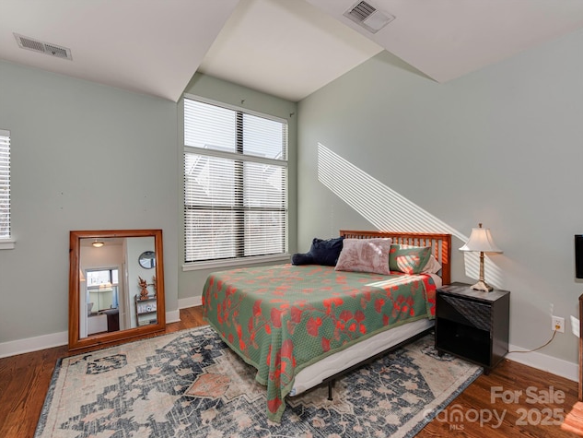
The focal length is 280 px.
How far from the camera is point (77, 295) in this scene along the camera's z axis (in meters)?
2.70

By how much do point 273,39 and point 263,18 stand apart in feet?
1.09

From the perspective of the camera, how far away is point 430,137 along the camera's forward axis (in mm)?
3035

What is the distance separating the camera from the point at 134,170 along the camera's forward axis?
123 inches

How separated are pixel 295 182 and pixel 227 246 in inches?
64.0

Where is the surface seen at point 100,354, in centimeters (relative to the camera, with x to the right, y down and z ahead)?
(-171, 122, 251)

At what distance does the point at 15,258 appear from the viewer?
2.55 meters

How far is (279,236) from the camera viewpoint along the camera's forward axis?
15.7ft

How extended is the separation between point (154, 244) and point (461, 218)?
3.30 meters

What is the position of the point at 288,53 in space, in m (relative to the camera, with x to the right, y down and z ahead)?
(-0.03, -2.02, 3.41)

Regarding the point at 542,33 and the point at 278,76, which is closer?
the point at 542,33

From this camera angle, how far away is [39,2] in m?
1.81

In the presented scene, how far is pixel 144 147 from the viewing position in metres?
3.17

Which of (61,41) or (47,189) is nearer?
(61,41)

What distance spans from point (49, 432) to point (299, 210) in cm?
383

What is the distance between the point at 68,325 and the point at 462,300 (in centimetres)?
361

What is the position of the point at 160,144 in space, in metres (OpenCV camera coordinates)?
(-1.53, -0.87, 3.27)

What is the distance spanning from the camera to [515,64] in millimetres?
2421

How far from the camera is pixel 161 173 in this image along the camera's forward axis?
129 inches

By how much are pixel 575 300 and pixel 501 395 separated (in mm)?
953

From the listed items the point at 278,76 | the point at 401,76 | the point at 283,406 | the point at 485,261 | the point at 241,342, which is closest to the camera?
the point at 283,406

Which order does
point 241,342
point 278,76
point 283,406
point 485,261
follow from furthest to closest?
point 278,76 > point 485,261 > point 241,342 > point 283,406

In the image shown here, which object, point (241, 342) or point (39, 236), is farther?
point (39, 236)
